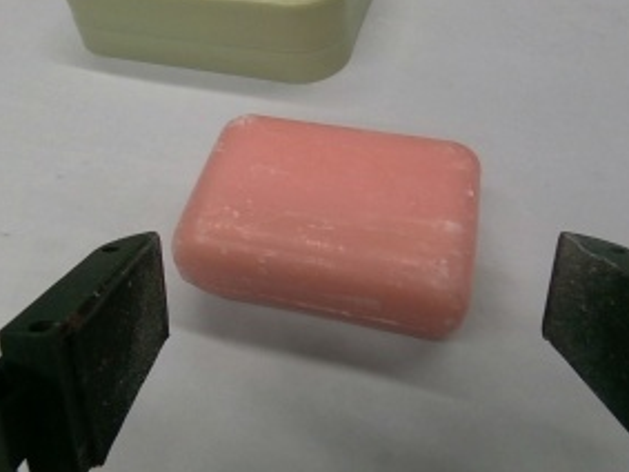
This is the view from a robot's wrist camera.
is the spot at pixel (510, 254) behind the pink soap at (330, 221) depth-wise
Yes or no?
yes
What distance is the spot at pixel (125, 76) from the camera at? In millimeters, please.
about 200 millimeters
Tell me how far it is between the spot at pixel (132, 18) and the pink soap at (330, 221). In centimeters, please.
about 13.2 centimeters
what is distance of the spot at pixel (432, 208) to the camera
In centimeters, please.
about 12.0 centimeters
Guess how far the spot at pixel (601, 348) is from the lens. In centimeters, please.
about 8.2 centimeters
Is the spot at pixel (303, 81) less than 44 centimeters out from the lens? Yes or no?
yes
